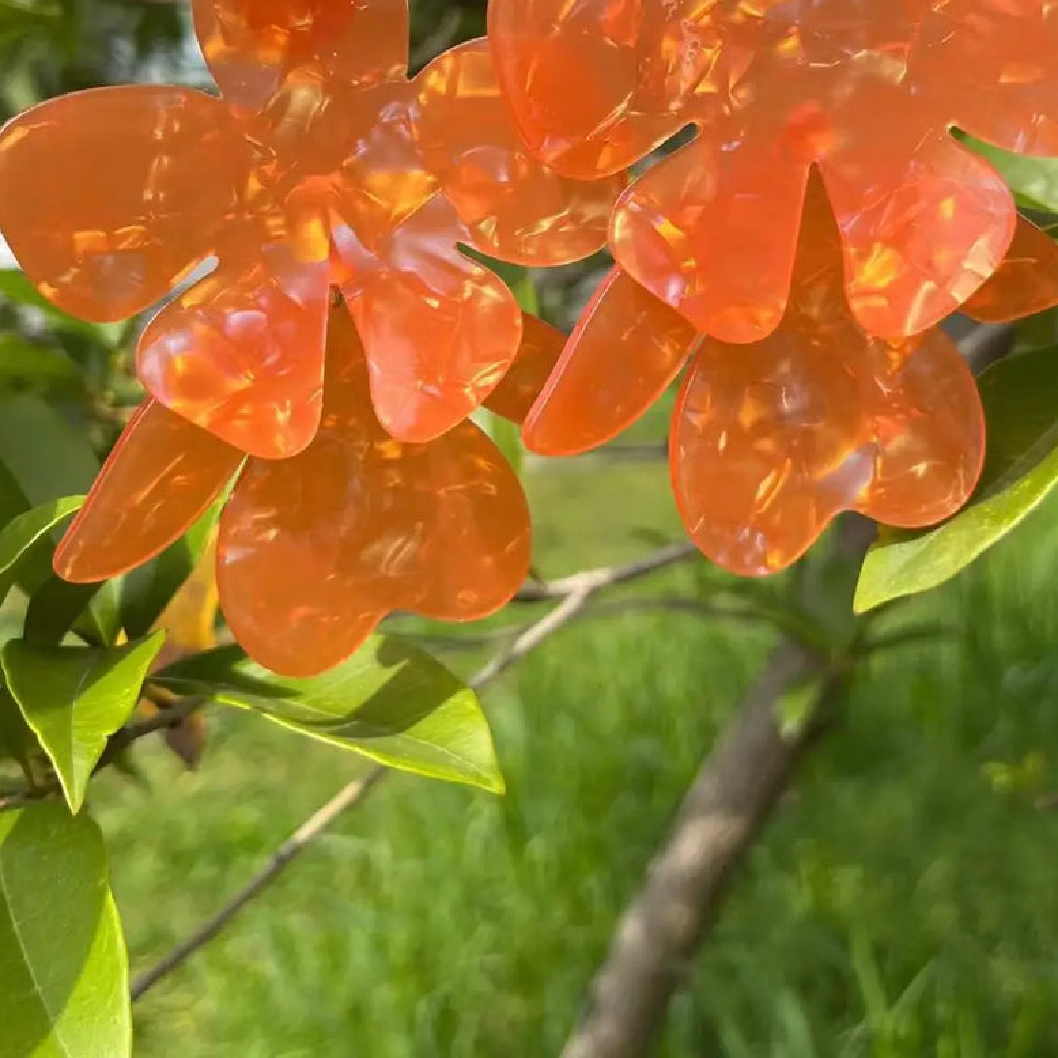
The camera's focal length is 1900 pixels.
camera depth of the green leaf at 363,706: 21.3 cm.
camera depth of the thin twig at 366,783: 29.4 cm.
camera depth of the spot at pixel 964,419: 19.8 cm.
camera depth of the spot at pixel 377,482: 20.3 cm.
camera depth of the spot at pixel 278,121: 19.2 cm.
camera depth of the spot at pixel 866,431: 19.7 cm.
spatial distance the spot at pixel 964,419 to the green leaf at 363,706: 7.3 cm.
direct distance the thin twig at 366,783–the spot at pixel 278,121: 13.6 cm.
